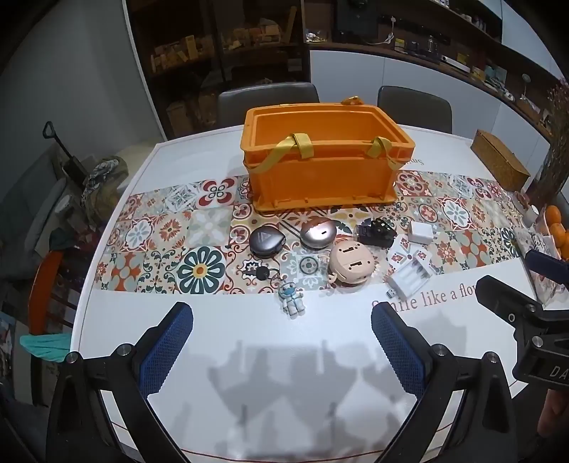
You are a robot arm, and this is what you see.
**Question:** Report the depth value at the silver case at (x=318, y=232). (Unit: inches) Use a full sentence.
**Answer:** The estimated depth of the silver case at (x=318, y=232) from the camera is 13.8 in.

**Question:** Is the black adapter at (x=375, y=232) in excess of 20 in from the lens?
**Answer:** No

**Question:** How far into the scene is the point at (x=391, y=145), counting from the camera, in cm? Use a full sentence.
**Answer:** In this image, the depth of the point at (x=391, y=145) is roughly 28.9 cm.

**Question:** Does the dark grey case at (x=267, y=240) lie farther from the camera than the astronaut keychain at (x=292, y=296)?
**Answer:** Yes

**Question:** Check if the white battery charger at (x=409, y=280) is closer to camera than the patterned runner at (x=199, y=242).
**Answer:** Yes

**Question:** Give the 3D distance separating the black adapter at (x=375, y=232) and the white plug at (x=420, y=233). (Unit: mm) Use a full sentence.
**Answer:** The real-world distance between the black adapter at (x=375, y=232) and the white plug at (x=420, y=233) is approximately 93 mm.

